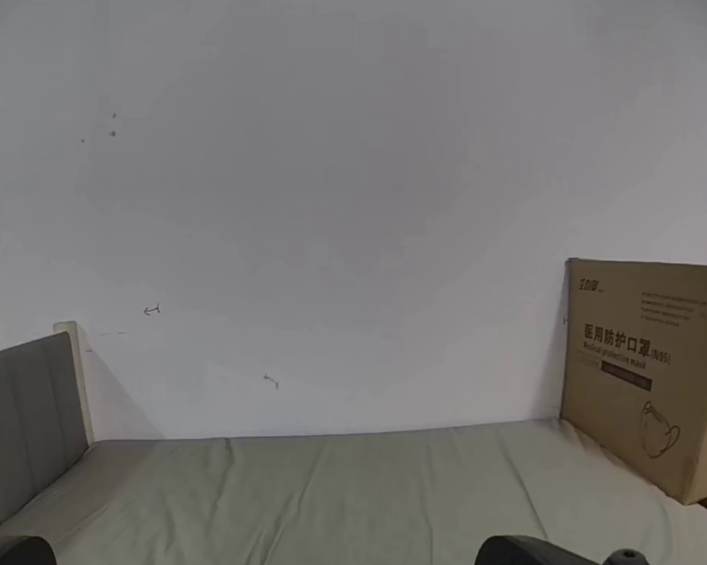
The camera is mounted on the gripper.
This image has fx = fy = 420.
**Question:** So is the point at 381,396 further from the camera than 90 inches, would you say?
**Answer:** No.

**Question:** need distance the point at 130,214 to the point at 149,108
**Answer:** 12.7 inches.

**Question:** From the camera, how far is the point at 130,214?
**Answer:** 41.7 inches.

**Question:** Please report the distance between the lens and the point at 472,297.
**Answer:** 46.8 inches.

